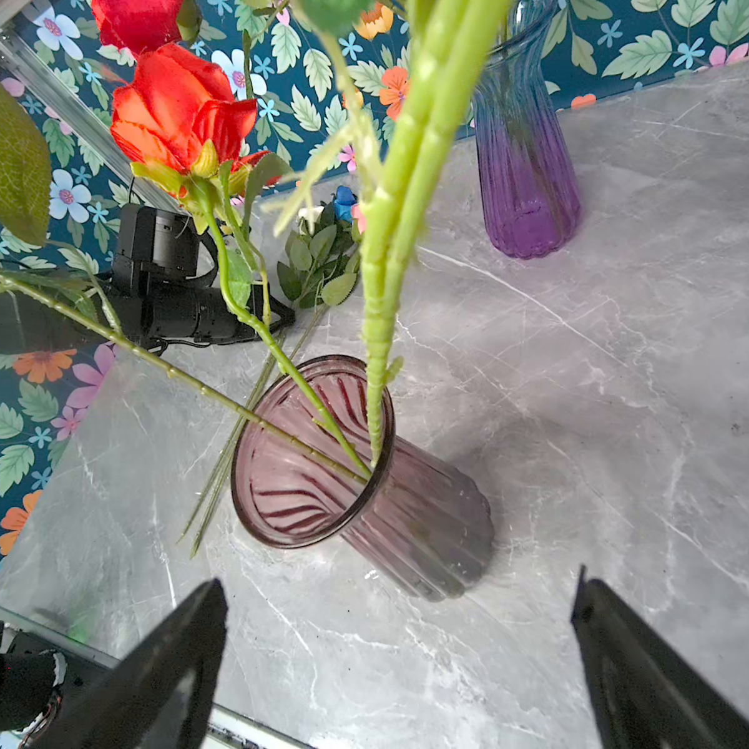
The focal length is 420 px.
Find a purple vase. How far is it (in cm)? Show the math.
Pixel: (526, 173)
Edges: (476, 135), (558, 125)
Size in pixels = √((558 - 476)² + (135 - 125)²) = 83 px
Actual size ≈ 7.7 cm
Distance = focal length × actual size / size in pixels = 420 × 7.7 / 83 = 39.0 cm
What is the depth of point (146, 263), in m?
0.413
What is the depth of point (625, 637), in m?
0.071
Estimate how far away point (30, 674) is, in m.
0.438
